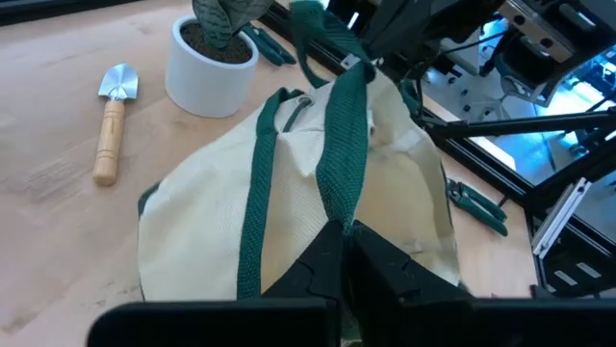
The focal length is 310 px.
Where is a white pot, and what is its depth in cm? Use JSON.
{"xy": [206, 83], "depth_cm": 33.0}
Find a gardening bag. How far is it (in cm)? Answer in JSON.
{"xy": [328, 158], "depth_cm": 11.9}
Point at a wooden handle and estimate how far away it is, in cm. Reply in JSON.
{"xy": [108, 153], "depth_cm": 26.9}
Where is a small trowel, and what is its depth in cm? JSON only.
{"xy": [120, 80], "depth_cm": 33.4}
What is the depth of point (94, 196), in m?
0.257
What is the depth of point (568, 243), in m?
0.591
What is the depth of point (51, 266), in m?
0.215
